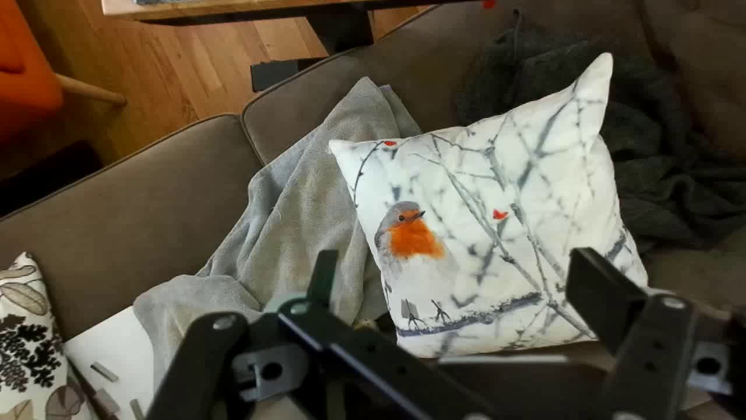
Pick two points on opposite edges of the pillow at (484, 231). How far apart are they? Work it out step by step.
Real size ≈ 37.3 cm
Endpoints: (378, 265), (615, 190)
Apparent size = √((615 - 378)² + (265 - 190)²) = 249 px
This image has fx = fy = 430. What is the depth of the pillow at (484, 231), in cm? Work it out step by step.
Depth = focal length · real size / apparent size = 430 · 37.3 / 249 = 64.4 cm
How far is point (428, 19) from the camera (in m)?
0.843
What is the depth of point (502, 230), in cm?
60.9
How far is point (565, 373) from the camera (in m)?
0.093
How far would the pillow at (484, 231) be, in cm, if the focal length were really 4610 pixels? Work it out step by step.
Depth = focal length · real size / apparent size = 4610 · 37.3 / 249 = 690.6 cm
